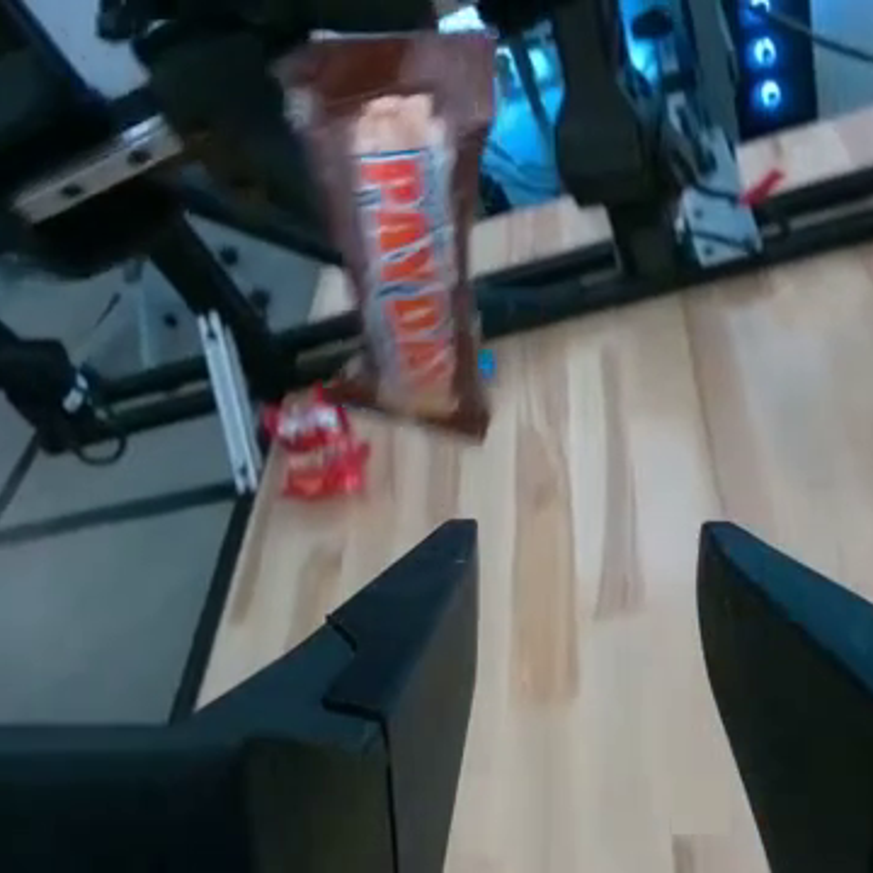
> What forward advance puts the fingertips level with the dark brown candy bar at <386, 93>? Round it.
~9 cm
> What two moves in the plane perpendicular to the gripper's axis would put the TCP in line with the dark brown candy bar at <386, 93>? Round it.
4 cm to the left, 6 cm up
